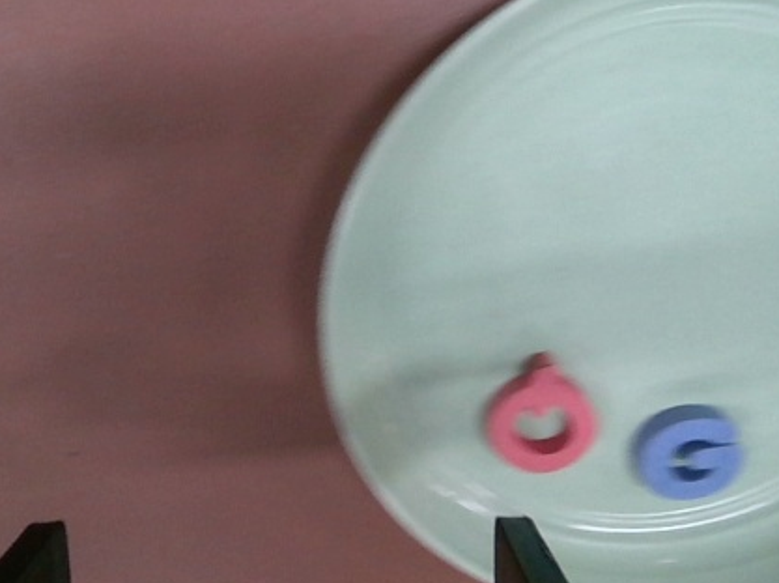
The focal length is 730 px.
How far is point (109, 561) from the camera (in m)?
0.264
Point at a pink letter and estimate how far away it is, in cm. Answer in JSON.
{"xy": [540, 426], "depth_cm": 22.9}
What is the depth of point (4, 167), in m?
0.217
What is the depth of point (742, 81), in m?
0.192
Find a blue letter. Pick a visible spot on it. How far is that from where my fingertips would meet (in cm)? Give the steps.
Where the fingertips would meet: pixel (281, 531), depth ≈ 16.4 cm
Blue letter: pixel (690, 445), depth ≈ 22.6 cm
Ahead = object depth - fingertip depth = 22.6 - 16.4 = 6.2 cm
Right of the fingertips ≈ 12.5 cm
Down from the fingertips ≈ -0.4 cm
Total distance = √(ahead² + right² + down²) = √(6.2² + 12.5² + (-0.4)²) = 14.0 cm
